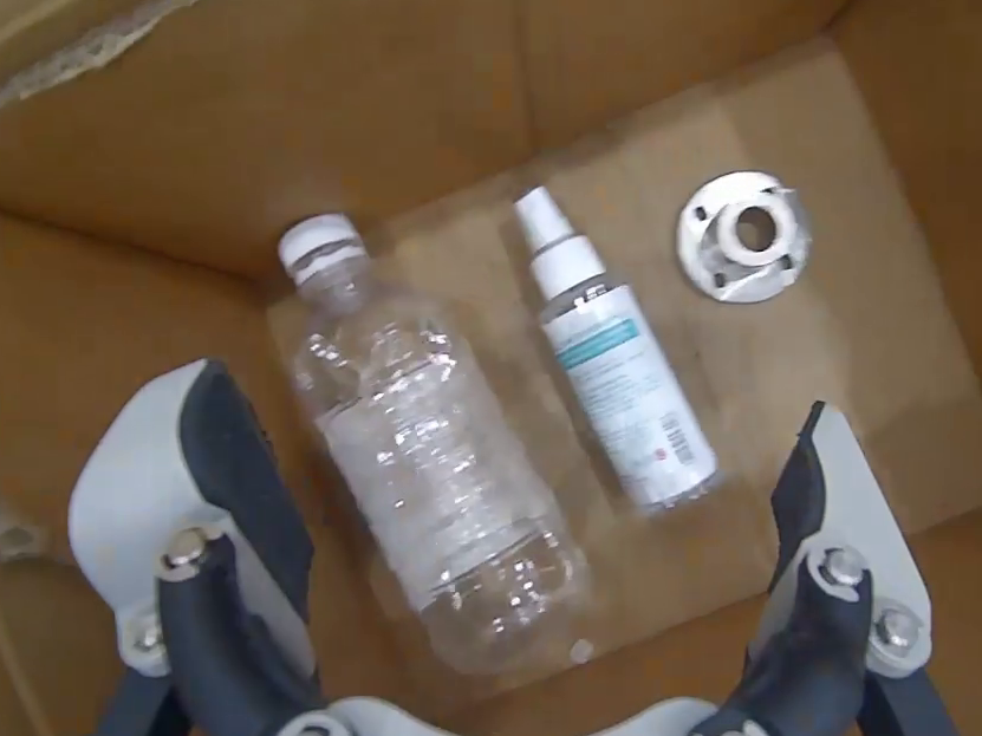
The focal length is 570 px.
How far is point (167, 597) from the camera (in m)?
0.072
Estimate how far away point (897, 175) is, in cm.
27.7
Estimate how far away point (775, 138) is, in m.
0.278
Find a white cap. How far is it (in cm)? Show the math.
Pixel: (567, 259)
Endpoints: (530, 192), (576, 285)
Size in pixels = √((576 − 530)² + (285 − 192)²) = 104 px
True size ≈ 4.8 cm
Depth = focal length × true size ÷ size in pixels = 570 × 4.8 ÷ 104 = 26.3 cm
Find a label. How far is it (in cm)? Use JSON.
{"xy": [610, 320], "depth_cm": 25.0}
